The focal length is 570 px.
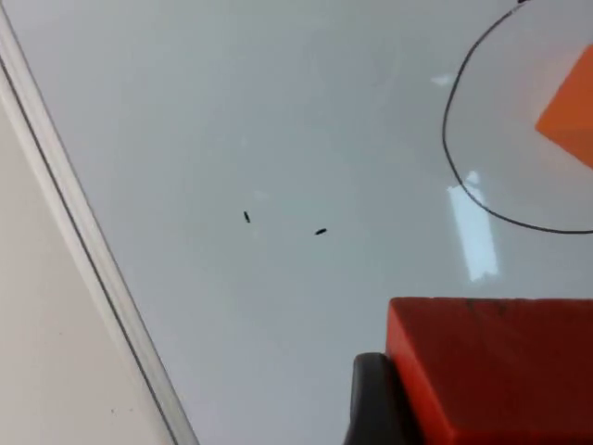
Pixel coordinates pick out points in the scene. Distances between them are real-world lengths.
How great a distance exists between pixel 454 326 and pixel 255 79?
0.20 metres

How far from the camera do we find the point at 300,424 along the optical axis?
1.000 ft

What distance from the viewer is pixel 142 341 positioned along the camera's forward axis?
0.29 m

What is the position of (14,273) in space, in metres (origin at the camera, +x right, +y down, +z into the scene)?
(-0.142, 0.020, 0.285)

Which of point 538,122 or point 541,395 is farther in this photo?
point 538,122

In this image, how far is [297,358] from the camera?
299 millimetres

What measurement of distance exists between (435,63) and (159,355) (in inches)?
7.89

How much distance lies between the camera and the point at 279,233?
0.29 metres

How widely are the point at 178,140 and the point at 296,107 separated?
5.9 cm

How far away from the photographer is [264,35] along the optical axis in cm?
27.2

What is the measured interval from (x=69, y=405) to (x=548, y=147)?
27.8 cm

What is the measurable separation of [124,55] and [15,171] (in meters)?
0.08

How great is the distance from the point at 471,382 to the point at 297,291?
20.4cm

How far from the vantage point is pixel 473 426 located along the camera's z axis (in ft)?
0.26

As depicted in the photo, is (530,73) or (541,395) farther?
(530,73)

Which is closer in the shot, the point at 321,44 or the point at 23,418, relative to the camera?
the point at 321,44

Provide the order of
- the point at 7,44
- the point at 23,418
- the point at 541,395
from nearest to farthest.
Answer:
the point at 541,395 → the point at 7,44 → the point at 23,418

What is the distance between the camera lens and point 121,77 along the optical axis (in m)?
0.27

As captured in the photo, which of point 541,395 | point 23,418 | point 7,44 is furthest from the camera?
point 23,418

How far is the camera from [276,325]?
29.5 centimetres

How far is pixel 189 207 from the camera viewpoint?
0.28 m

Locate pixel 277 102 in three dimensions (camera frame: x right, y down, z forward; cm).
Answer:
(-1.1, -6.4, 27.7)

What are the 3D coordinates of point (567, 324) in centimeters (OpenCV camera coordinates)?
(5.0, 1.7, 10.7)
